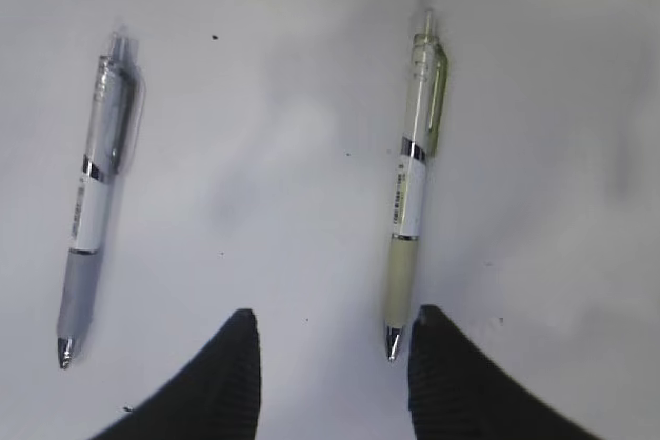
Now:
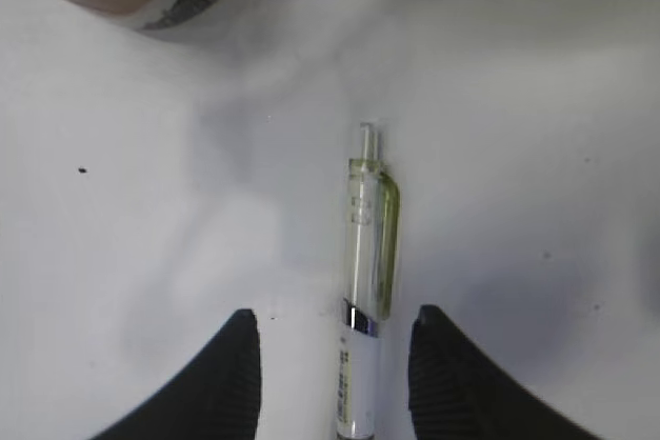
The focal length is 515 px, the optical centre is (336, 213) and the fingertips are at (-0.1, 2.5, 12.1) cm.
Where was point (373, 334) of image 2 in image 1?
[423, 162]
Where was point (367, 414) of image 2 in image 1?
[416, 220]
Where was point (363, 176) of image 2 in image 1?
[425, 46]
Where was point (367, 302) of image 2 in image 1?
[422, 139]
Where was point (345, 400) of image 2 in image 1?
[400, 208]
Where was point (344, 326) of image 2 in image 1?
[403, 156]
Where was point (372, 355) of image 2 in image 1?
[421, 178]
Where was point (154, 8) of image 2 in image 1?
out of view
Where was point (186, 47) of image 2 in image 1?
out of view
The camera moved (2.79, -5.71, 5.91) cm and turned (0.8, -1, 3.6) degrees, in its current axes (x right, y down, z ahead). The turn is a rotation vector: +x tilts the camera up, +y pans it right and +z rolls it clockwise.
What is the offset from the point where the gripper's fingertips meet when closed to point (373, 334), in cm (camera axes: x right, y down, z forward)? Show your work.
Match in image 1: (423, 162)
Lens distortion: small
Corrected for the turn = (423, 162) rotated by (-0.8, 1, -3.6) degrees = (429, 163)
Disparity in y = 163 - 334 = -171 px
Pixels from centre = 163 - 213 = -50 px
Depth = (focal length · move down - pixels from centre · move ahead) / disparity = (515 · (-5.71) - (-50) · 5.91) / (-171) = (-2940.65 - (-295.5)) / (-171) = -2645.15 / (-171) = 15.5 cm
Right of the camera = (x - centre x) · depth / focal length = (373 - 336) · 15.5 / 515 = 1.1 cm
Down from the camera = (y - centre y) · depth / focal length = (334 - 213) · 15.5 / 515 = 3.6 cm
Offset = (right, down, depth) - fingertips = (1.1, 3.6, 15.5) - (-0.1, 2.5, 12.1) = (1.2, 1.1, 3.4) cm
Between the fingers? no
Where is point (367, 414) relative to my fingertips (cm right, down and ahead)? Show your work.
Match in image 1: (416, 220)
Lens distortion: small
Corrected for the turn = (416, 220) rotated by (-0.8, 1, -3.6) degrees = (426, 222)
Disparity in y = 222 - 414 = -192 px
Pixels from centre = 222 - 213 = 9 px
Depth = (focal length · move down - pixels from centre · move ahead) / disparity = (515 · (-5.71) - 9 · 5.91) / (-192) = (-2940.65 - 53.19) / (-192) = -2993.84 / (-192) = 15.6 cm
Right of the camera = (x - centre x) · depth / focal length = (367 - 336) · 15.6 / 515 = 0.9 cm
Down from the camera = (y - centre y) · depth / focal length = (414 - 213) · 15.6 / 515 = 6.1 cm
Offset = (right, down, depth) - fingertips = (0.9, 6.1, 15.6) - (-0.1, 2.5, 12.1) = (1.0, 3.6, 3.5) cm
Between the fingers? no
